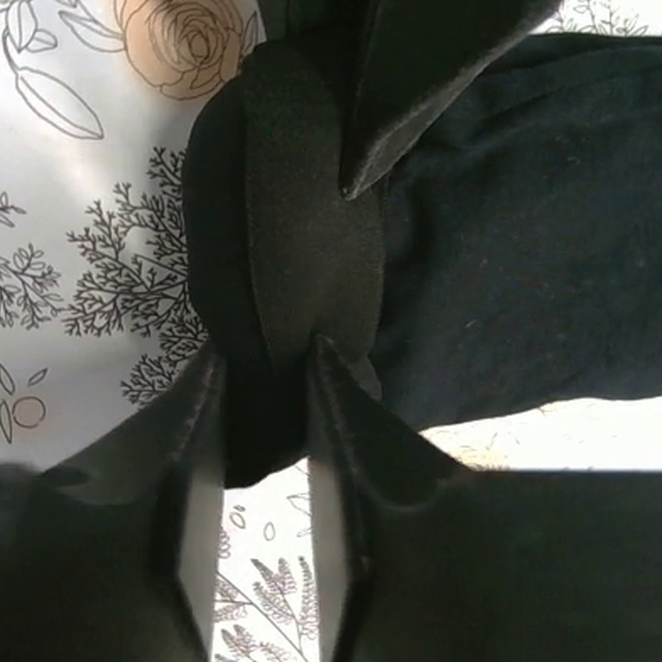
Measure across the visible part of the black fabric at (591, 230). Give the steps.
Actual span ≈ 9.5 cm
Edges: (588, 35), (594, 395)
Apparent span = √((594 − 588)² + (395 − 35)²) = 360 px
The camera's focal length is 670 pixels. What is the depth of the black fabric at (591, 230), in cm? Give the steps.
Depth = focal length × actual span ÷ apparent span = 670 × 9.5 ÷ 360 = 17.7 cm
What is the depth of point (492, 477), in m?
0.03
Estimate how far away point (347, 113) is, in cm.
11.8
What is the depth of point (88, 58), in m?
0.14
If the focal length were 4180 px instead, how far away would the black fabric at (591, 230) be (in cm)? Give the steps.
Depth = focal length × actual span ÷ apparent span = 4180 × 9.5 ÷ 360 = 110.3 cm
